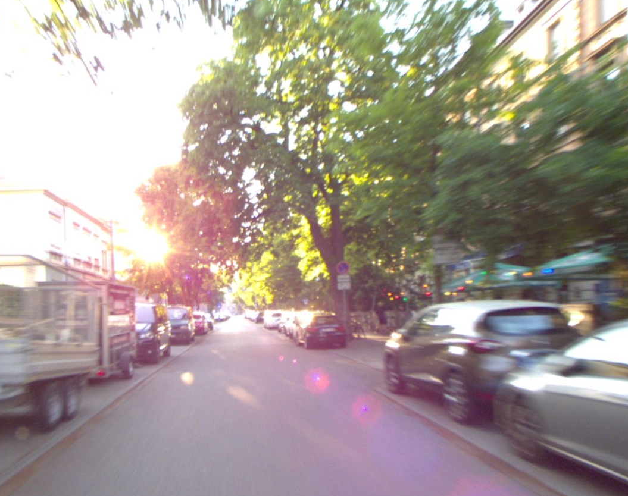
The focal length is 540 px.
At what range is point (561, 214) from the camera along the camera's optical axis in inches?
403

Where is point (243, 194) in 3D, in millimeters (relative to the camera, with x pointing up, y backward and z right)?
(2108, -22214, -3078)

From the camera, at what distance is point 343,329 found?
72.2ft

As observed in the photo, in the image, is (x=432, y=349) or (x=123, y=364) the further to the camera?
(x=123, y=364)

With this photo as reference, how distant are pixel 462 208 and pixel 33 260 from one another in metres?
29.6

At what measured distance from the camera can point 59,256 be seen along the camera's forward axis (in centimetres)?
3508

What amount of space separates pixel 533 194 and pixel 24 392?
30.5 feet

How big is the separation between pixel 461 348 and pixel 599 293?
20.0 meters

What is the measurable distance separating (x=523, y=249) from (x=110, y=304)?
8.76 metres

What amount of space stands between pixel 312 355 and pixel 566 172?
35.4 feet

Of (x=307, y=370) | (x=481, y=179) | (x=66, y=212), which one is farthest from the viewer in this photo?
(x=66, y=212)

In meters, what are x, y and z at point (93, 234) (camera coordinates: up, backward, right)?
(1.14, -43.09, -18.52)

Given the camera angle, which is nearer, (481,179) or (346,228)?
(481,179)

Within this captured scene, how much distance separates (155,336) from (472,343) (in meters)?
11.2

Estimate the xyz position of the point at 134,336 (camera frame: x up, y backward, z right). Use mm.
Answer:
(-2315, -13562, -4805)

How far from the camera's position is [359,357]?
60.9 ft

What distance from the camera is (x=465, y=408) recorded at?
6.76m

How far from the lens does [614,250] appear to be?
1162cm

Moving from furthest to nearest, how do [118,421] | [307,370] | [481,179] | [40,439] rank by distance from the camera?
[307,370] → [481,179] → [118,421] → [40,439]

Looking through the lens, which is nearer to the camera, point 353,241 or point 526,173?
point 526,173

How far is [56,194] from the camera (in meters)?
34.3

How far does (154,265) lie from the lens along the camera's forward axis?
32.5 m

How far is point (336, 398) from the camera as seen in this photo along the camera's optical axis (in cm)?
991
